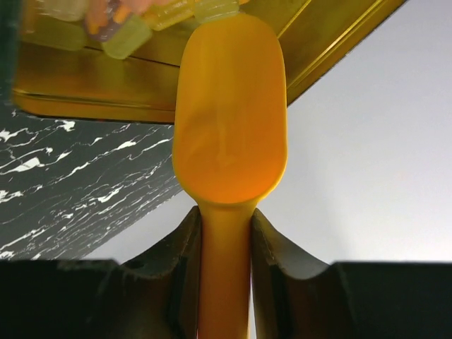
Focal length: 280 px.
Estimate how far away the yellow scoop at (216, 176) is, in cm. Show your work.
Physical span ~ 4.2 cm
Edges: (176, 176), (281, 176)
Span in the image = 281 - 176 = 105 px
Depth = focal length * physical span / span in the image = 280 * 4.2 / 105 = 11.2 cm
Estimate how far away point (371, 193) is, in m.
0.533
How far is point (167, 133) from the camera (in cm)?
38.7
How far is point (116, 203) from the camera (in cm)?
46.3
